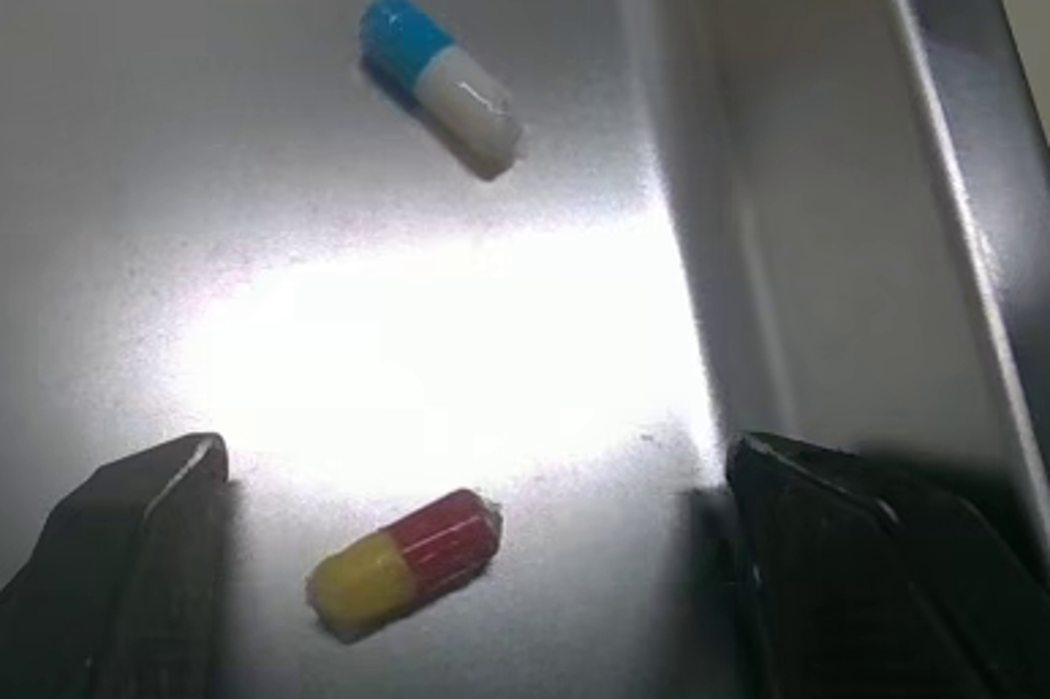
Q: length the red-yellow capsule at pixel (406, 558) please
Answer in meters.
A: 0.020 m.
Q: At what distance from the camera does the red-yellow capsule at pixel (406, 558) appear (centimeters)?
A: 10.2 cm.
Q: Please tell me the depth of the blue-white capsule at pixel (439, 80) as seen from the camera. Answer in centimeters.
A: 11.7 cm.
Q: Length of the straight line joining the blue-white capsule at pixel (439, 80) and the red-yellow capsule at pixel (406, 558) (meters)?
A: 0.052 m.
